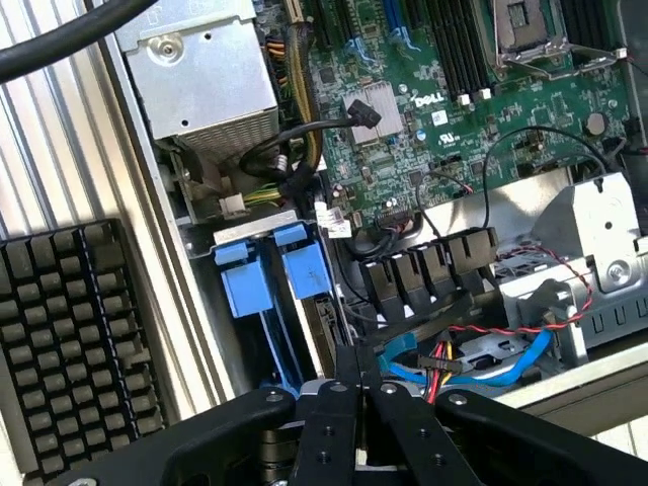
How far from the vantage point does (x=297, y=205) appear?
0.970 feet

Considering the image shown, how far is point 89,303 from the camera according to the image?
31.3 cm

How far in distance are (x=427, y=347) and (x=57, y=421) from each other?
31.3cm

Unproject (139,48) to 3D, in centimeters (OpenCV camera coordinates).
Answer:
(-8.6, -9.2, 18.3)

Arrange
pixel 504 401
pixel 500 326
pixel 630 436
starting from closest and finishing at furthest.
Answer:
pixel 504 401 < pixel 500 326 < pixel 630 436

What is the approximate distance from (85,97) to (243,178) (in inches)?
5.93

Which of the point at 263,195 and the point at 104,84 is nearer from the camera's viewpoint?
the point at 263,195

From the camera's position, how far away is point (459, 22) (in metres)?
0.343

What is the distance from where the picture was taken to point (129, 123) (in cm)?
18.7

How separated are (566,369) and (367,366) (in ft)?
0.511

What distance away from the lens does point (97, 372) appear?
31.9 cm

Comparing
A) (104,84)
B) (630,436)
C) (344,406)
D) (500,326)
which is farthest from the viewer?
(630,436)

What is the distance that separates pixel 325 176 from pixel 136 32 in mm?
149

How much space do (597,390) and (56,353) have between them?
38.0 centimetres

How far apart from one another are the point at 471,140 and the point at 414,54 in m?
0.090

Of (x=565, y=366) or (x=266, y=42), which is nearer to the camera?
(x=565, y=366)

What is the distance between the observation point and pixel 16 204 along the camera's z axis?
1.093ft

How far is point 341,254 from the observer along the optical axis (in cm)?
35.1

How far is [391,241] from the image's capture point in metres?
0.340

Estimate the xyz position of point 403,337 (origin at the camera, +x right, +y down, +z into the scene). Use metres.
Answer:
(0.036, 0.041, 0.182)

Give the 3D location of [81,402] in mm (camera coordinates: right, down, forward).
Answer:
(-198, 127, 322)

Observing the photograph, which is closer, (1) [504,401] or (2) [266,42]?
(1) [504,401]

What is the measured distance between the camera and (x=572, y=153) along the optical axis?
36.4 cm
